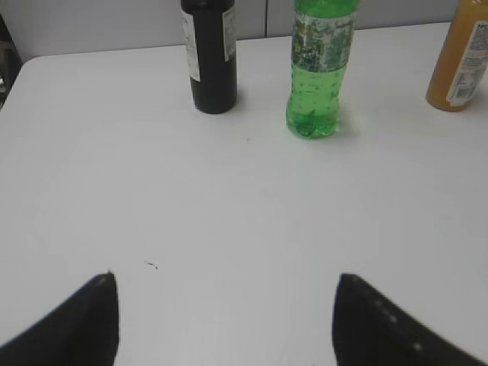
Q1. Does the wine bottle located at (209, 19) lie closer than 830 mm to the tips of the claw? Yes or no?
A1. Yes

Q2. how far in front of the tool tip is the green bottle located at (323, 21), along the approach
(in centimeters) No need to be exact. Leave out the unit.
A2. 31

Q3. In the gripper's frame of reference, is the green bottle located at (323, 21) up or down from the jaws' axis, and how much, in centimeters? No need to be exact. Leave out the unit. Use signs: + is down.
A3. -8

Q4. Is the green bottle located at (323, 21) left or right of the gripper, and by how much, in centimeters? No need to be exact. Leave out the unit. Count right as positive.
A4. 9

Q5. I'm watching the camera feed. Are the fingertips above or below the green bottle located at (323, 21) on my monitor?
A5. Below

